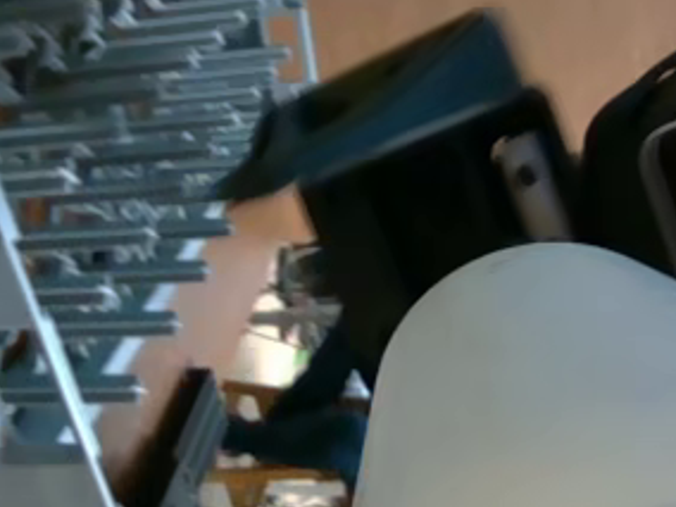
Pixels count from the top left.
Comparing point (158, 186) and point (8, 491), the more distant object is point (158, 186).
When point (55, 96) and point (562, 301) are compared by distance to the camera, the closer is point (562, 301).
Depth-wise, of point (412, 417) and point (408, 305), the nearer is point (412, 417).
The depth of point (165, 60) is four hundred thirty-six millimetres.
